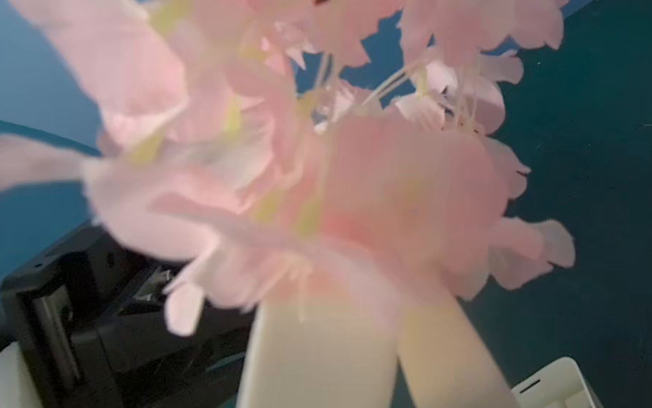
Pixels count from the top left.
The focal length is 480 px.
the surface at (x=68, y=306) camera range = 21 cm
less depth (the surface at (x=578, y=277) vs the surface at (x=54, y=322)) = the surface at (x=54, y=322)
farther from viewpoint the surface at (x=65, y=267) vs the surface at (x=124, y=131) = the surface at (x=65, y=267)
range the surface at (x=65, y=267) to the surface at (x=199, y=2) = 16 cm
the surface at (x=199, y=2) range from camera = 8 cm
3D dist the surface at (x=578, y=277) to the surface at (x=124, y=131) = 35 cm
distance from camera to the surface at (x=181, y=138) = 8 cm
